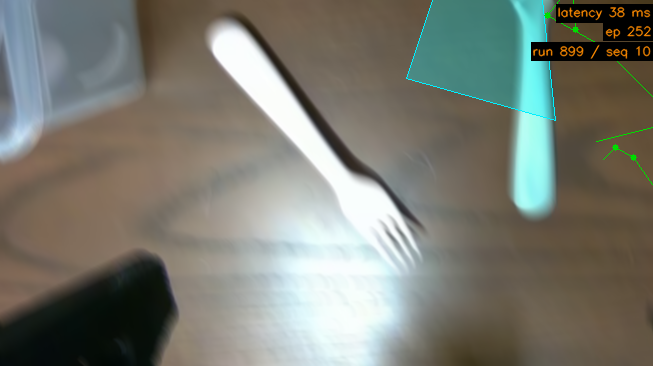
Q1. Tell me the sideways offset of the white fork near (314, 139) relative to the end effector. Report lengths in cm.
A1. 4.9 left

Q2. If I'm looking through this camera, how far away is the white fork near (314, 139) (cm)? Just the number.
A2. 27.0

